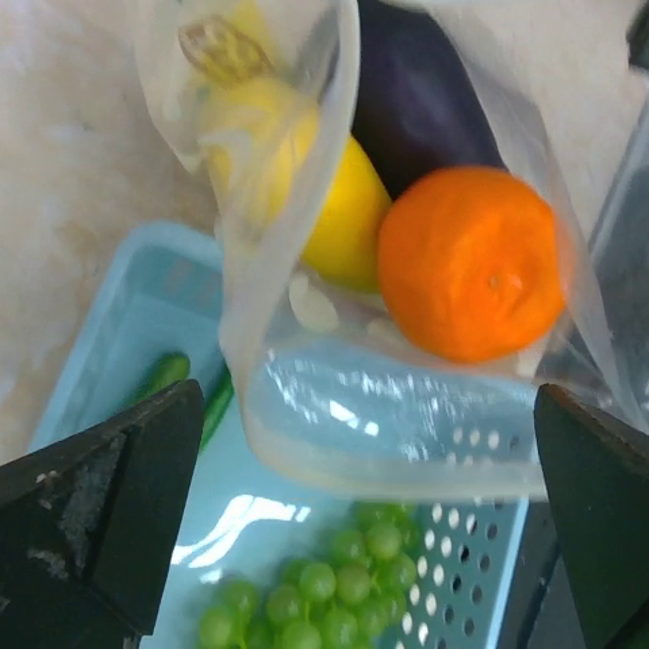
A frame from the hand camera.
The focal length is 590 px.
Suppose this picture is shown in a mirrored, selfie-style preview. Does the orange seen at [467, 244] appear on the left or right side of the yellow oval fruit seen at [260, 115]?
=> left
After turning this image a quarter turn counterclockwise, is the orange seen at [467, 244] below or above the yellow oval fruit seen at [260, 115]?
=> above
